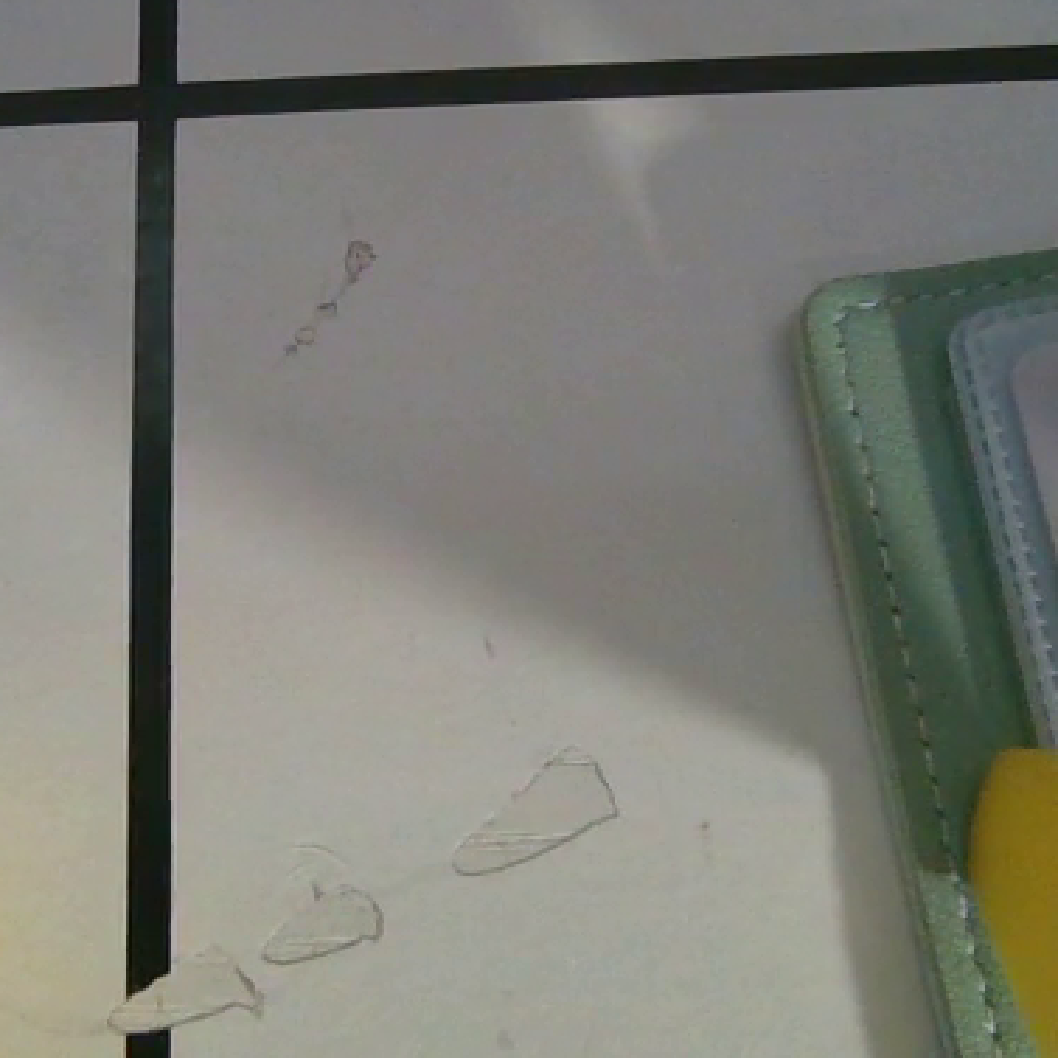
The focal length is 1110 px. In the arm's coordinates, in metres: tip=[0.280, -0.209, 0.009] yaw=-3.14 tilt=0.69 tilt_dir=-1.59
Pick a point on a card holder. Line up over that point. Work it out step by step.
Card holder: pixel (944, 663)
Where the gripper would land: (428, 799)
Gap right in the image ≈ 0.045 m
Gap up in the image ≈ 0.012 m
Image right, in the arm's axes = (cos(yaw), sin(yaw)) = (cos(-3.14), sin(-3.14)) = (-1.000, -0.002)
Image up, in the arm's axes = (-sin(yaw), cos(yaw)) = (0.002, -1.000)
Move = gap right * image right + gap up * image up = 0.045 * (-1.000, -0.002) + 0.012 * (0.002, -1.000) = (-0.045, -0.012) m
Goal = tip + move = (0.280, -0.209) + (-0.045, -0.012) = (0.235, -0.221) m
Length of the move = sqrt((-0.045)^2 + (-0.012)^2) = 0.047 m
Already lined up (within 0.02 m)? 0.047 >= 0.02, so no
